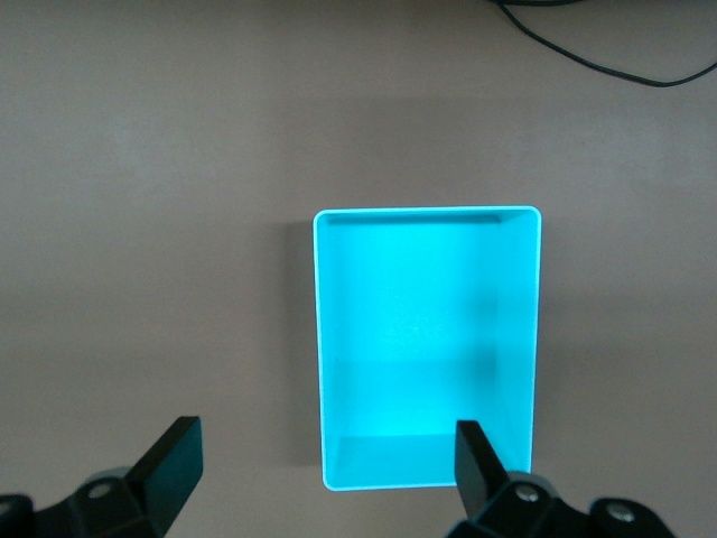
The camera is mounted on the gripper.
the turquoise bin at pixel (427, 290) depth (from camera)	55.6 centimetres
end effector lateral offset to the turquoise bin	9.9 centimetres to the right
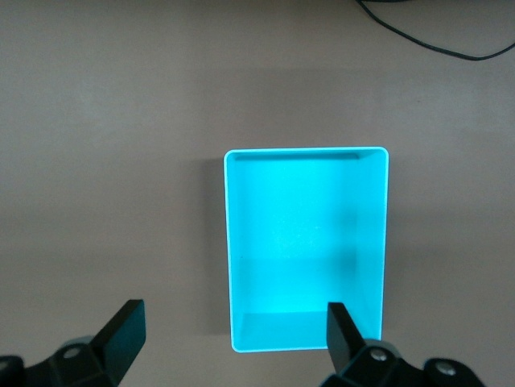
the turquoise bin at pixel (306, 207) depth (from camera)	55.4 centimetres
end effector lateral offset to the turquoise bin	9.9 centimetres to the right
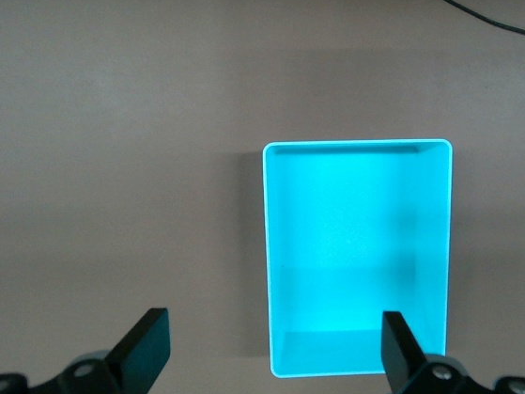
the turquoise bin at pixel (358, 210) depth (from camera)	55.9 centimetres
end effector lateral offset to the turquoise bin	9.9 centimetres to the right
